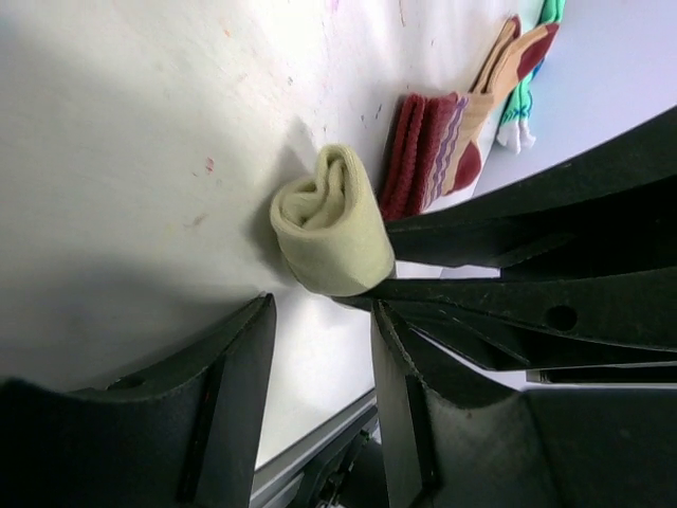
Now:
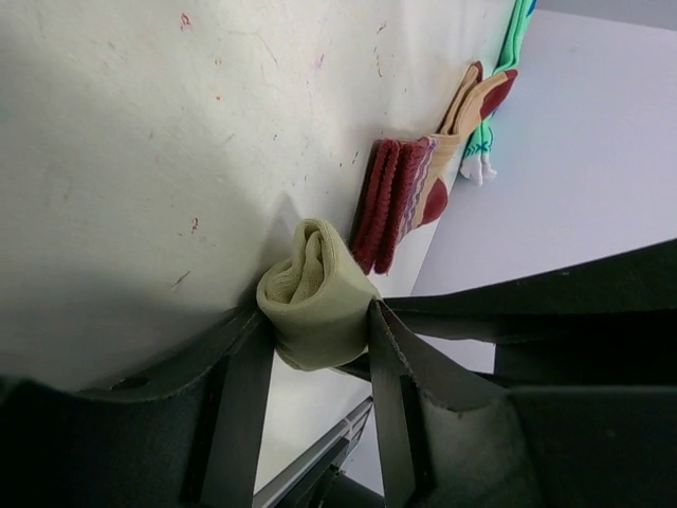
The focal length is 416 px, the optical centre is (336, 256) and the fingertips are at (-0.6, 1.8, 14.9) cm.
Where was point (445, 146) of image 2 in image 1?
[478, 106]
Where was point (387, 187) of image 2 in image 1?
[413, 144]
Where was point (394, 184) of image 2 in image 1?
[419, 141]
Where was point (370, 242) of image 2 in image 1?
[396, 202]
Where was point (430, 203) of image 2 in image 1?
[461, 169]
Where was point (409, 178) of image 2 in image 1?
[436, 134]
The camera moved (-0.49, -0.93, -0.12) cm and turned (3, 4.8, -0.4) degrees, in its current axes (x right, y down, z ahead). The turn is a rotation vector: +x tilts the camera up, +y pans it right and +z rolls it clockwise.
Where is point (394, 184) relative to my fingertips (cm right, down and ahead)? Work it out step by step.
Match in image 1: (419, 141)
Lens distortion: small
Corrected for the turn = (419, 141) rotated by (-3, -4.8, 0.4) degrees = (383, 166)
Disparity in y = 166 - 184 = -18 px
Pixels from centre = 166 - 256 = -90 px
Depth = (focal length * move down - pixels from centre * move ahead) / disparity = (416 * (-0.93) - (-90) * (-0.12)) / (-18) = (-386.88 - 10.8) / (-18) = -397.68 / (-18) = 22.1 cm
Right of the camera = (x - centre x) * depth / focal length = (394 - 336) * 22.1 / 416 = 3.1 cm
Down from the camera = (y - centre y) * depth / focal length = (184 - 256) * 22.1 / 416 = -3.8 cm
From the fingertips = (right, down, depth) - fingertips = (3.1, -3.8, 22.1) - (-0.6, 1.8, 14.9) = (3.7, -5.6, 7.2) cm
Between the fingers? no
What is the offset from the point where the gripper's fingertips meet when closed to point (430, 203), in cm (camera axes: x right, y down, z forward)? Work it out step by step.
Match in image 1: (461, 169)
Lens distortion: small
Corrected for the turn = (461, 169) rotated by (-3, -4.8, 0.4) degrees = (423, 194)
Disparity in y = 194 - 203 = -9 px, too small to triangulate
Depth ~ 36.8 cm
Right of the camera = (x - centre x) * depth / focal length = (430 - 336) * 36.8 / 416 = 8.3 cm
Down from the camera = (y - centre y) * depth / focal length = (203 - 256) * 36.8 / 416 = -4.7 cm
From the fingertips = (right, down, depth) - fingertips = (8.3, -4.7, 36.8) - (-0.6, 1.8, 14.9) = (8.9, -6.5, 21.9) cm
Between the fingers? no
